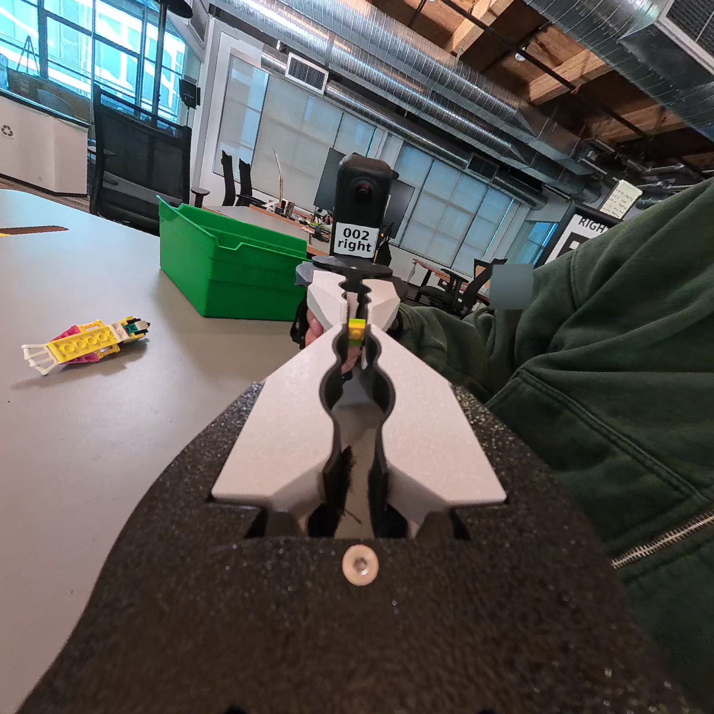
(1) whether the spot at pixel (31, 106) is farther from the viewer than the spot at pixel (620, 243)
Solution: Yes.
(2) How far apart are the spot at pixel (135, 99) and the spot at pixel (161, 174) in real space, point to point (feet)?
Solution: Roughly 13.7 ft.
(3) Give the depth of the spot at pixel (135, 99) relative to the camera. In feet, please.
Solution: Roughly 14.0 ft.
